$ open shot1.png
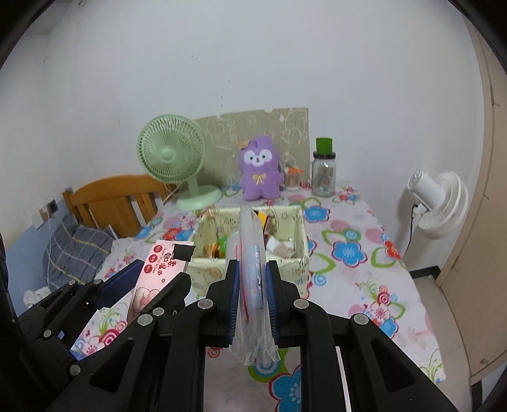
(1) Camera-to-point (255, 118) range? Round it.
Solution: about 63cm
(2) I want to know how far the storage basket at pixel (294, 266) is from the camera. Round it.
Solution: about 25cm
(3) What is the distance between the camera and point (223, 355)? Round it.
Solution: about 23cm
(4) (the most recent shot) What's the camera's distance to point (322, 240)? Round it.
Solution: about 42cm
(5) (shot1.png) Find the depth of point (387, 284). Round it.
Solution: about 29cm
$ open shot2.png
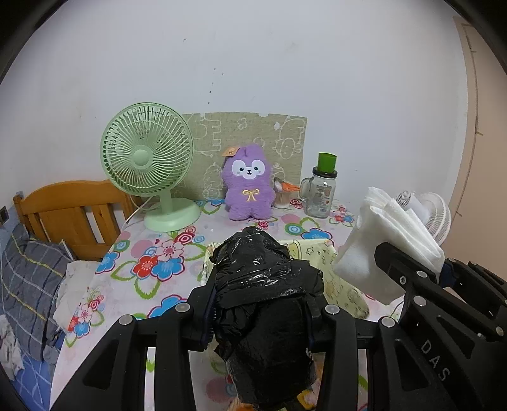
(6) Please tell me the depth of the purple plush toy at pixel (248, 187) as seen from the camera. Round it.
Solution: about 51cm
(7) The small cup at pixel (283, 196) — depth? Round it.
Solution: about 58cm
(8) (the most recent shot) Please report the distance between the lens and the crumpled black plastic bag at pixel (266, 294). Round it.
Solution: about 9cm
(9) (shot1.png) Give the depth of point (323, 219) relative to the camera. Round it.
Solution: about 49cm
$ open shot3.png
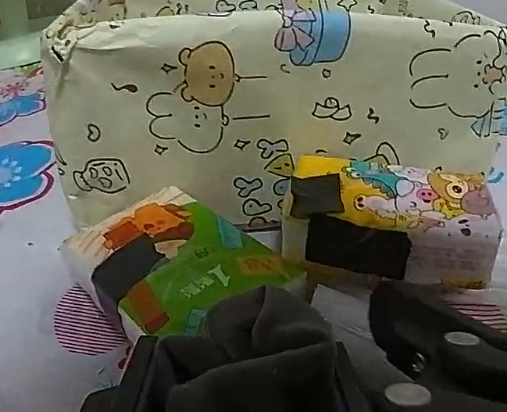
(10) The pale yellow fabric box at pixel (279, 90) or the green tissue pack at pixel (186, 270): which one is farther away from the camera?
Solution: the pale yellow fabric box
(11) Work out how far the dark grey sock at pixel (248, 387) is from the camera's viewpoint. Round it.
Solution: about 9cm
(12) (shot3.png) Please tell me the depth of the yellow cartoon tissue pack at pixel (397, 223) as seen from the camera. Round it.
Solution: about 14cm
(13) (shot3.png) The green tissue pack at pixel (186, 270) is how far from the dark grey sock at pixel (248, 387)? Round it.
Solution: about 6cm
